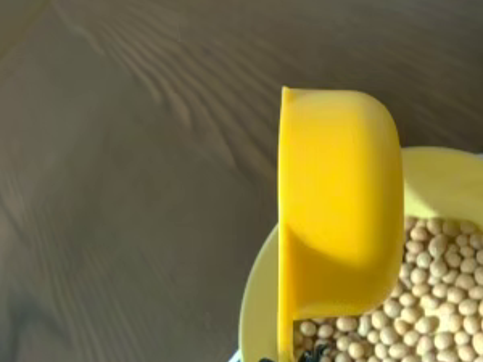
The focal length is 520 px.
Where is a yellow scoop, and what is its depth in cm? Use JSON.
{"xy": [338, 161], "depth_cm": 12.0}
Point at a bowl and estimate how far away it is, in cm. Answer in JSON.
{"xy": [461, 187], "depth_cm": 19.6}
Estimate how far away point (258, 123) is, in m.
0.386
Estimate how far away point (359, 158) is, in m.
0.120
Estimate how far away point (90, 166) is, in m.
0.491
